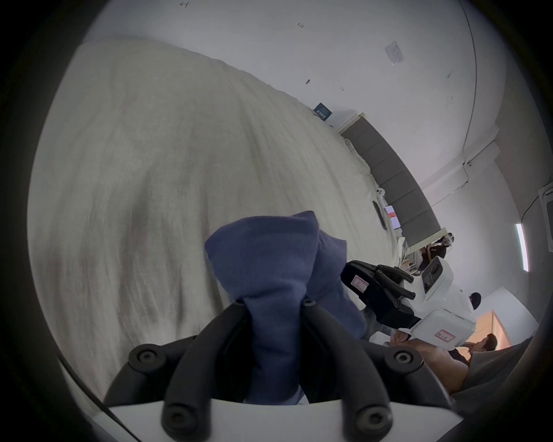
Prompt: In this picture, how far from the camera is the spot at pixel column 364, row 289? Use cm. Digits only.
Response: 17.6

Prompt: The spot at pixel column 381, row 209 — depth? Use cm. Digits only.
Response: 82.7

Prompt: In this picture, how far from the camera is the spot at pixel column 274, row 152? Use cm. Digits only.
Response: 30.2

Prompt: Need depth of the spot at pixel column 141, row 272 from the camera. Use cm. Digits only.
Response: 9.1

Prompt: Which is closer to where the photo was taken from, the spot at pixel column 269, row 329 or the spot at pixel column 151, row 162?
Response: spot at pixel column 269, row 329

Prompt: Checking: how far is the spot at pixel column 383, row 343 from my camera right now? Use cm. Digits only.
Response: 19.9

